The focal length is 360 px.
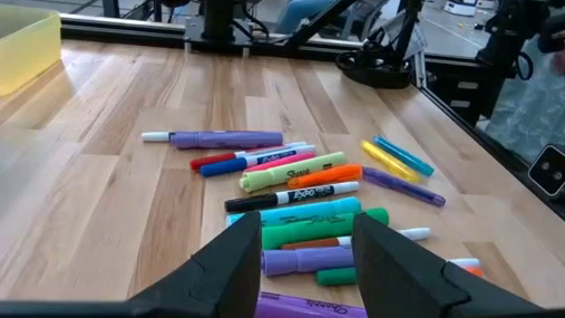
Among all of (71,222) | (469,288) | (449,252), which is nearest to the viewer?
(469,288)

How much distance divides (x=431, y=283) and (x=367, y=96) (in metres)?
0.568

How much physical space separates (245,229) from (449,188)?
1.193ft

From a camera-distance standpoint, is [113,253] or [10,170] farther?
[10,170]

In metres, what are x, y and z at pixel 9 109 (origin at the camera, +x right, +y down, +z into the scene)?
(-0.323, -0.058, 0.423)

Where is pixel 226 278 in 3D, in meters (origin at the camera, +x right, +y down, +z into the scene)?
(-0.010, 0.022, 0.064)

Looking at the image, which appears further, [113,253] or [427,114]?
[427,114]

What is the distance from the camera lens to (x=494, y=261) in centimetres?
30.6

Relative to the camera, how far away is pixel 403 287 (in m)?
0.073

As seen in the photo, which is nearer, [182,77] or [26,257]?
[26,257]

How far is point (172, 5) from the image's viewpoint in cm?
52.3

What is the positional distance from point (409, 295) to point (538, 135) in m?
3.124

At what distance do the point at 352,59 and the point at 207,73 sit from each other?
0.289 meters

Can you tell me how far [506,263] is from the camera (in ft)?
1.004

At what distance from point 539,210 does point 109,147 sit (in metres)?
0.462

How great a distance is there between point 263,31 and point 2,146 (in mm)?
531

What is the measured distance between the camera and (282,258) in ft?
0.869

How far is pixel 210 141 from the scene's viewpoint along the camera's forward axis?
0.403 m

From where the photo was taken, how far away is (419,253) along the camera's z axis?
0.078 meters

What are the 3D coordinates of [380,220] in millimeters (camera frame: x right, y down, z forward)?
(86, 54, 314)

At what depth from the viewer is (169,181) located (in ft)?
1.139

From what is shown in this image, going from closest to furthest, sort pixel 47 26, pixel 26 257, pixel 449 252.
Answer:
pixel 26 257, pixel 449 252, pixel 47 26

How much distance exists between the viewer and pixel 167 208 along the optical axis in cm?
31.4
